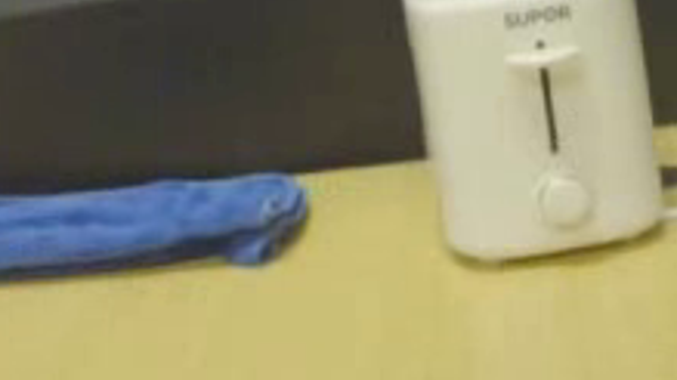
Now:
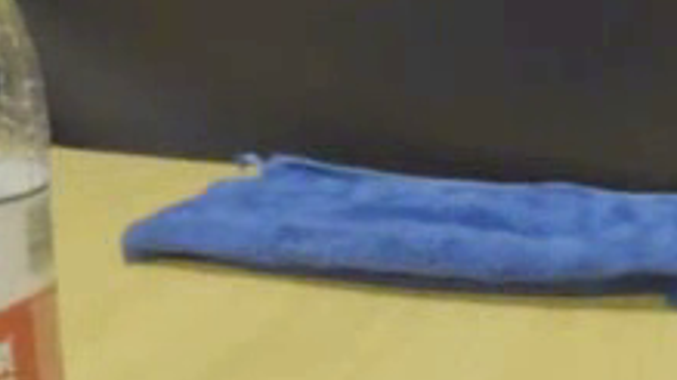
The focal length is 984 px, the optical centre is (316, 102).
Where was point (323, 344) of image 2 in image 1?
out of view
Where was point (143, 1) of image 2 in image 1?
out of view
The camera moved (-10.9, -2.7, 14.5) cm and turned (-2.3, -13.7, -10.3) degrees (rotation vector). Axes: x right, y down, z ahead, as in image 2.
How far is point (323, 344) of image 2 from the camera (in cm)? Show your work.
In image 1: out of view, so can't triangulate
Depth ~ 44.0 cm
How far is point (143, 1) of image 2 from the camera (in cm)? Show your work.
In image 1: out of view, so can't triangulate
Depth ~ 84.3 cm
